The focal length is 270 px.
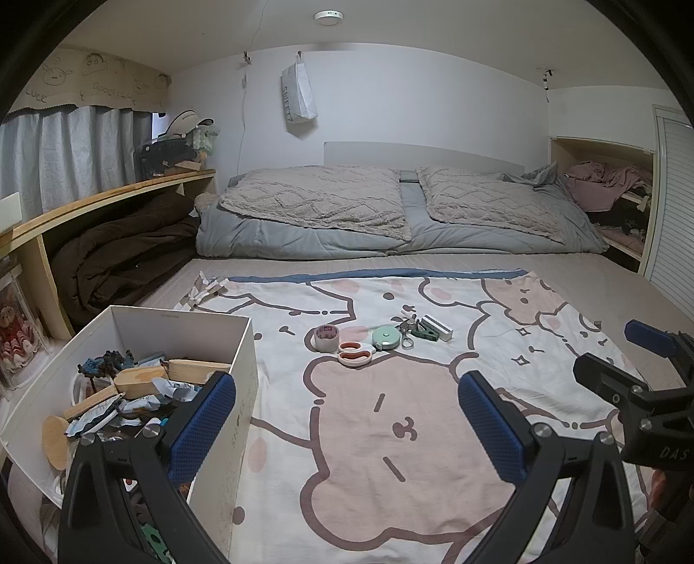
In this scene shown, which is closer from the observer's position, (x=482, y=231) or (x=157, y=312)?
(x=157, y=312)

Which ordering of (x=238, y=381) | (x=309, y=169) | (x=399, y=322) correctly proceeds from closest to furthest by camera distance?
(x=238, y=381)
(x=399, y=322)
(x=309, y=169)

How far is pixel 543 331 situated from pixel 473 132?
46.46 inches

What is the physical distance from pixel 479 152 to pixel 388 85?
59.3 cm

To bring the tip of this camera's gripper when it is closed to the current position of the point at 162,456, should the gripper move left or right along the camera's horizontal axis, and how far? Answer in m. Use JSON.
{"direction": "left", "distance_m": 0.055}

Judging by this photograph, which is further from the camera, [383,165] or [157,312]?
[383,165]

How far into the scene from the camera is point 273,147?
1.106 meters

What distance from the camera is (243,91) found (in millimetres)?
942

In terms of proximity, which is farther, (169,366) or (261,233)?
(261,233)

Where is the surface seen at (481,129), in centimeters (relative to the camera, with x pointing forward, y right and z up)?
(108.4, 73.7, 90.3)

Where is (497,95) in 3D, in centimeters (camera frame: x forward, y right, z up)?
(96.8, 84.9, 112.3)

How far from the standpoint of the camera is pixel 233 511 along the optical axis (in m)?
0.189

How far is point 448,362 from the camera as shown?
0.401 meters

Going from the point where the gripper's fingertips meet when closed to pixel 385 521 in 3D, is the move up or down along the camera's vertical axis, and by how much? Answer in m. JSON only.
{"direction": "down", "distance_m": 0.180}

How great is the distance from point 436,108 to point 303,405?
1.401 m

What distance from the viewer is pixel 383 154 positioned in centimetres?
114.4

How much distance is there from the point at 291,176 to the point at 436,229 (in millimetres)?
598

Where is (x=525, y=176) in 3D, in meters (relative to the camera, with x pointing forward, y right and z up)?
(1.161, 1.045, 0.703)

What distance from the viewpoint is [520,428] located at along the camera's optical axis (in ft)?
0.208

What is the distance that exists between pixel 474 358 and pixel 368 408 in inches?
8.03

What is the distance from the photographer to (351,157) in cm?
114.7

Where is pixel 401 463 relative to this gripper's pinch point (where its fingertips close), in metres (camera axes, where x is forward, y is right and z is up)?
(0.120, 0.063, -0.148)

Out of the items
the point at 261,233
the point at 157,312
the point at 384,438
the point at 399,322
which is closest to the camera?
the point at 384,438

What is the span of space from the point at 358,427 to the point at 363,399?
49 millimetres

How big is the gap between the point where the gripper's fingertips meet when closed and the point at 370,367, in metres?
0.287

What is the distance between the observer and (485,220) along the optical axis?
0.923 metres

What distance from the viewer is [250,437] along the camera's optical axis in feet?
0.930
